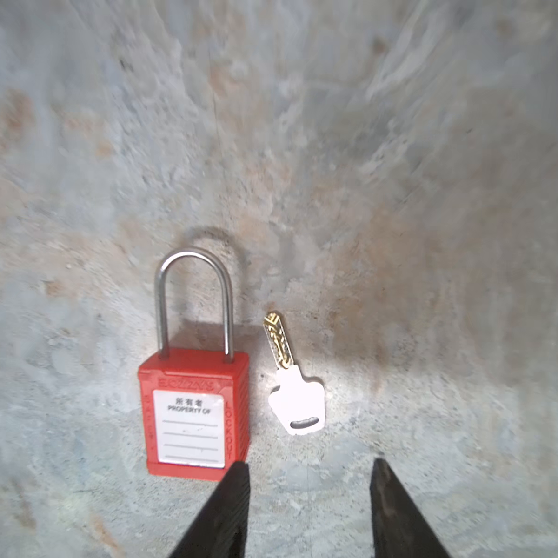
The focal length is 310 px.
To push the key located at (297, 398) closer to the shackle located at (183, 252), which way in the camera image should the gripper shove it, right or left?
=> left
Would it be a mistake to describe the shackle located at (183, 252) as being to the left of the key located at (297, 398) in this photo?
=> no
